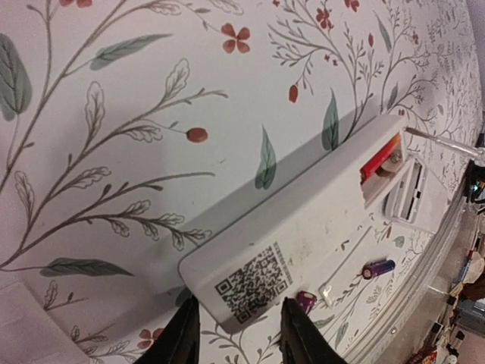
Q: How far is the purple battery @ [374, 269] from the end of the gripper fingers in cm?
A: 13.0 cm
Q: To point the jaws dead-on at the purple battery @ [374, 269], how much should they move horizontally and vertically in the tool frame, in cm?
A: right: 10.2 cm / down: 4.9 cm
